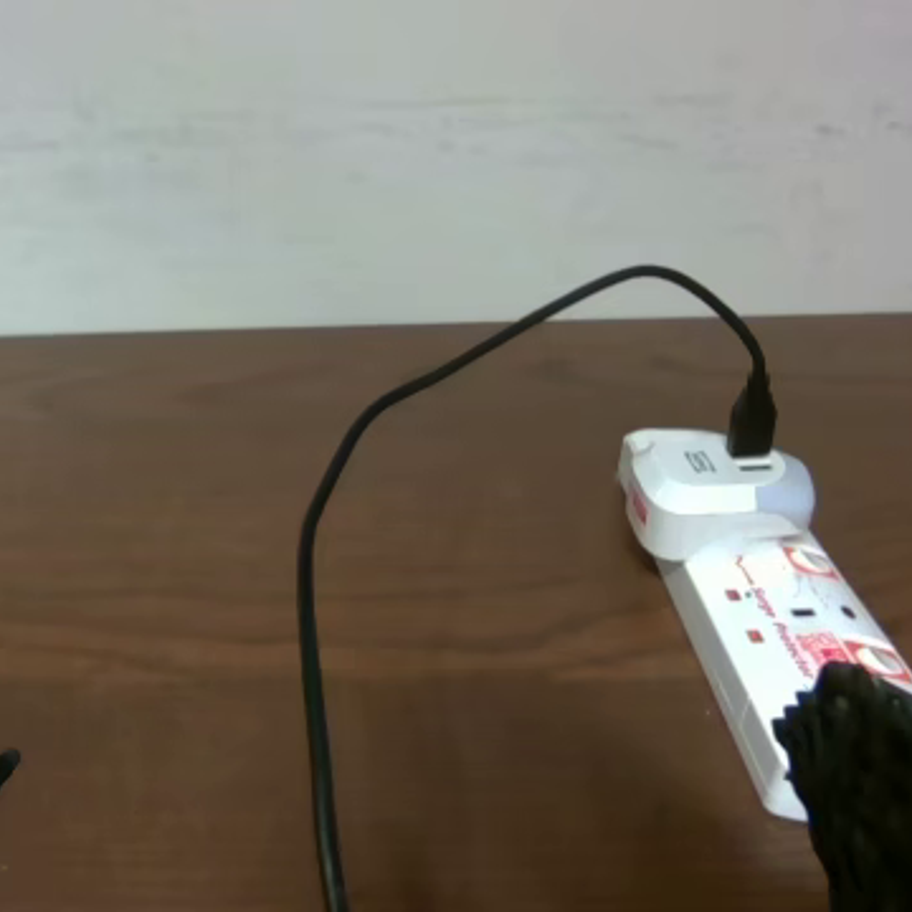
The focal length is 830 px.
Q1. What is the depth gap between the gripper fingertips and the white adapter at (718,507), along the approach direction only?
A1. 0.215 meters

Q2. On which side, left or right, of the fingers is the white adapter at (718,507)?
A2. Right

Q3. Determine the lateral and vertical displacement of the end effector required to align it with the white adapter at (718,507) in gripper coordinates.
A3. Right 0.136 meters, down 0.084 meters

